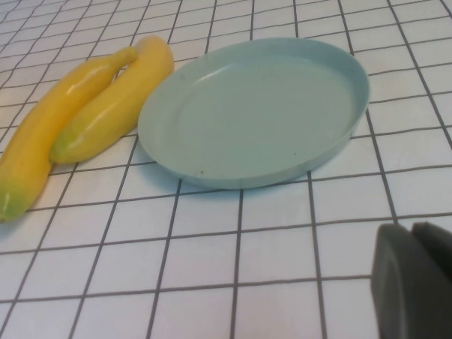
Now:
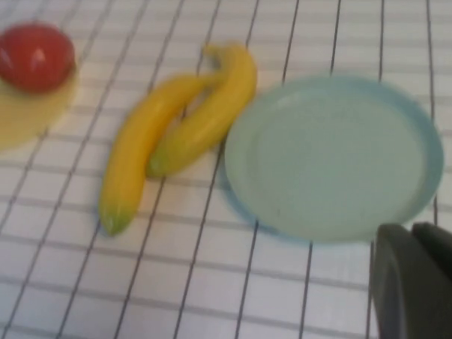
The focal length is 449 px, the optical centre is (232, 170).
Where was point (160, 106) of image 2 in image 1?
[70, 93]
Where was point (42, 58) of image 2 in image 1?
out of view
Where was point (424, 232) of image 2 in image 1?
on the gripper
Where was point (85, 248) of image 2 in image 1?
out of view
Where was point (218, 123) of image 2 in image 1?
[133, 98]
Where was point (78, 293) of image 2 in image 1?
out of view
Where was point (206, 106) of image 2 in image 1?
[119, 86]
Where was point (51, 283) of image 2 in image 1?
out of view
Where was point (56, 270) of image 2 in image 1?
out of view
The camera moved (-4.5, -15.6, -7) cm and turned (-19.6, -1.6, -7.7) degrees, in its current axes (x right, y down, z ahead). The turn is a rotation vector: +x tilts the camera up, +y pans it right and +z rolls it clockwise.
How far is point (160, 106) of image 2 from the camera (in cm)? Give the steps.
In image 1: (70, 93)
Lens distortion: small
With the camera's turn undone = (70, 93) rotated by (19.6, 1.6, 7.7) degrees = (87, -105)
Shift in y = -105 − 106 = -211 px
Pixels from centre = -105 − 170 = -275 px
Depth = (focal length × move down − pixels from centre × move ahead) / shift = (449 × (-15.6) − (-275) × (-7)) / (-211) = (-7004.4 − 1925) / (-211) = -8929.4 / (-211) = 42.3 cm
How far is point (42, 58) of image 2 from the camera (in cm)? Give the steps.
In image 1: out of view, so can't triangulate
Estimated depth ≈ 45.6 cm
